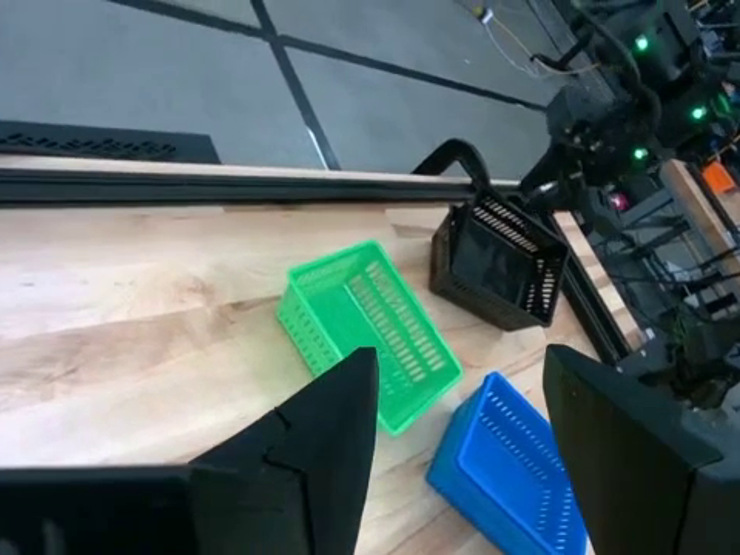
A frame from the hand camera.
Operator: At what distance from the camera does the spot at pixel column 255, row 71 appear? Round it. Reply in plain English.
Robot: Roughly 6 ft.
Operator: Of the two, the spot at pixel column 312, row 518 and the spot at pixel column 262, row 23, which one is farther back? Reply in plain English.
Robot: Probably the spot at pixel column 262, row 23.
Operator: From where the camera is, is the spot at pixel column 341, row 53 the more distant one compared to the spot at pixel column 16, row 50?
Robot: yes
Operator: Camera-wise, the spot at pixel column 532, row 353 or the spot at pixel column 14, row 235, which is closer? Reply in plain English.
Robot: Going with the spot at pixel column 14, row 235.
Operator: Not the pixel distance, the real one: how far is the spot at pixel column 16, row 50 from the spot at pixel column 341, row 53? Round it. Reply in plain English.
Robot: About 4 ft.
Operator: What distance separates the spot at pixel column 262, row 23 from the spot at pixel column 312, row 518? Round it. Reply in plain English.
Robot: Straight line: 8 ft.
